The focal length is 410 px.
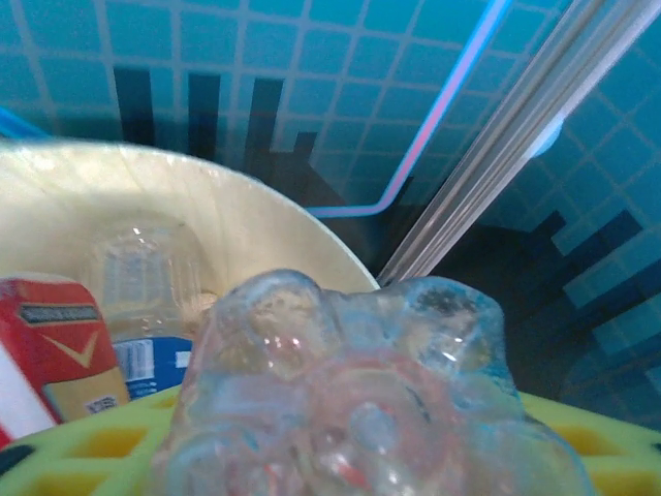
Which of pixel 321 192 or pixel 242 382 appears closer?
pixel 242 382

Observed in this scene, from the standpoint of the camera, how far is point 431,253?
49.5 cm

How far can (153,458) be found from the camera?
0.197ft

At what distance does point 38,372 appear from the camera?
0.390ft

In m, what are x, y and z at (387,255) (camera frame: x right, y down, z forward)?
(0.074, 0.005, 0.541)

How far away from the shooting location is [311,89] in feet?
0.954

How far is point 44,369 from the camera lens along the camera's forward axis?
12.1 centimetres

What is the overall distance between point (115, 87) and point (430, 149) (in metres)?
0.264

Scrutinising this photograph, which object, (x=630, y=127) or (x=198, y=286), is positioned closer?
(x=198, y=286)

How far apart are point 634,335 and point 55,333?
36.7 cm

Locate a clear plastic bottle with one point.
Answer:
(341, 403)

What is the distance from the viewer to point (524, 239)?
387mm

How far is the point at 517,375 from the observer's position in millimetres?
410

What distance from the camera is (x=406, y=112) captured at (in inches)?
13.17

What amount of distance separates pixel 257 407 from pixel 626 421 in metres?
0.369

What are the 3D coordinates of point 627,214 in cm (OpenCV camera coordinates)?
(22.2, -2.8, 30.0)

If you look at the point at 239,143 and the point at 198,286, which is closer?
the point at 198,286

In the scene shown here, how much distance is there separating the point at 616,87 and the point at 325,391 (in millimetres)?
350
